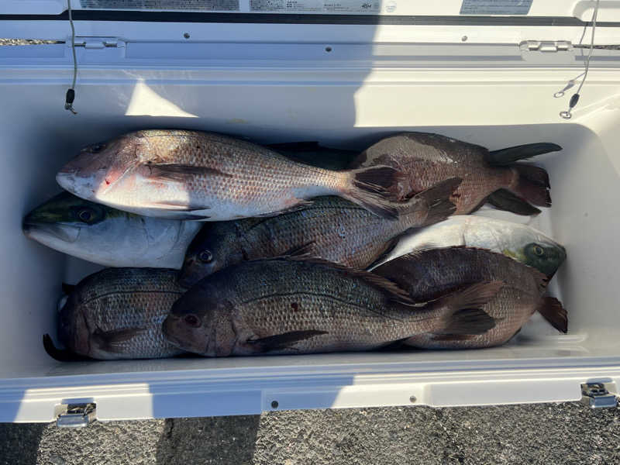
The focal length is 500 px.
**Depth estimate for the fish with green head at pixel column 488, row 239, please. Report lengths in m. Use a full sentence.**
From where the picture was taken, the fish with green head at pixel column 488, row 239 is about 0.718 m away.

